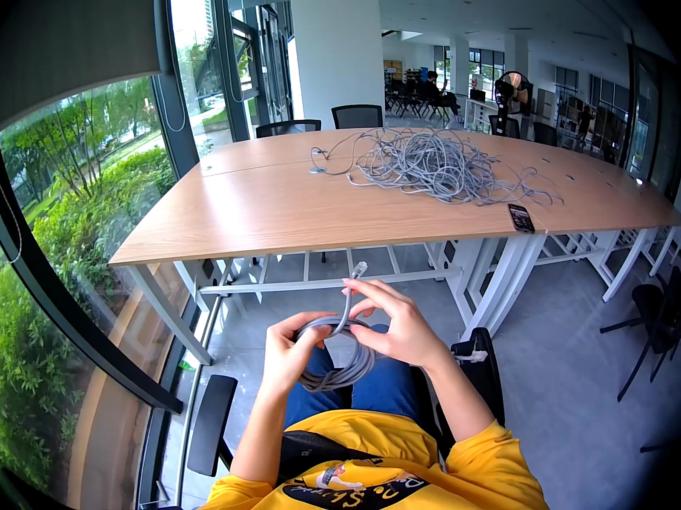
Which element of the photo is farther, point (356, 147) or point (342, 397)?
point (356, 147)

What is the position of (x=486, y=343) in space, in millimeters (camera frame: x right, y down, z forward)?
(343, 205, 522)

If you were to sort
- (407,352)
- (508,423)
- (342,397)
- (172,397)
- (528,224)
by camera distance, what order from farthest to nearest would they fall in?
(172,397), (508,423), (528,224), (342,397), (407,352)

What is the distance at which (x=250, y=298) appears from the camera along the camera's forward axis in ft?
5.432

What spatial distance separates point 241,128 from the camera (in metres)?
2.244

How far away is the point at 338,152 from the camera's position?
3.641 feet

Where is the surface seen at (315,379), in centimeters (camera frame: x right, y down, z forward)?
(-3.4, 17.6, 33.9)

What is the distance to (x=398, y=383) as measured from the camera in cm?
54.7

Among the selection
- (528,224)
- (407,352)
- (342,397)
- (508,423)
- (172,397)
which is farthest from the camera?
(172,397)

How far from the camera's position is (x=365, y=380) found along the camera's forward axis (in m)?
0.585

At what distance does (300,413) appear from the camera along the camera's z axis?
1.654 ft

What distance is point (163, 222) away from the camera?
75.4 cm

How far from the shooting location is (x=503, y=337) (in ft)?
3.827

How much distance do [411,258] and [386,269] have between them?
286 millimetres

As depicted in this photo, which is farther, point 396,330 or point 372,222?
point 372,222

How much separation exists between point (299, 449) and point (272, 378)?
209 millimetres

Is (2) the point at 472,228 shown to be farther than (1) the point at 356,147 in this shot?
No

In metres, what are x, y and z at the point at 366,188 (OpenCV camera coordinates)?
(0.087, -0.218, 0.845)

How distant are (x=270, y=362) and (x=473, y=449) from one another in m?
0.295

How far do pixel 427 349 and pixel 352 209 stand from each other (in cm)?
53.3

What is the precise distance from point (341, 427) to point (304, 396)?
0.141m

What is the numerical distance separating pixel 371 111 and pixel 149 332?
8.197 ft

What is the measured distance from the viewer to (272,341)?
0.937 feet
